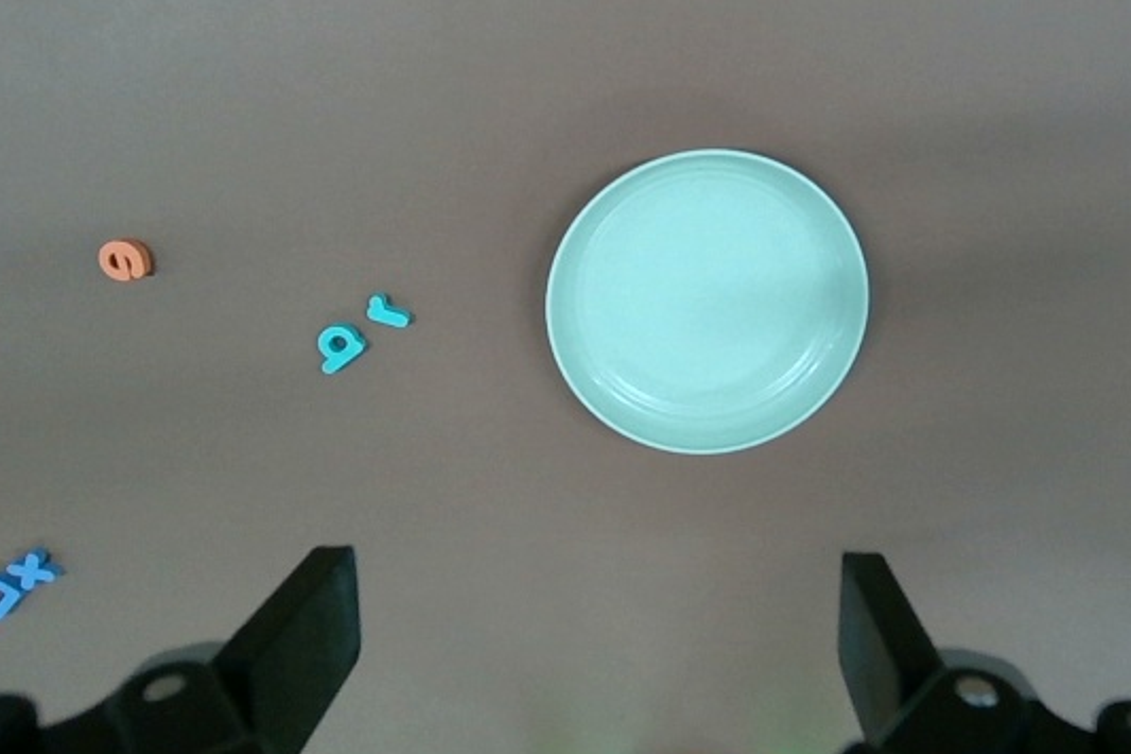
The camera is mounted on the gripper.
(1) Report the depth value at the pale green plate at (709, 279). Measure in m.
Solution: 0.521 m from the camera.
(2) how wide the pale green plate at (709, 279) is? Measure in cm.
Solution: Approximately 19.7 cm.
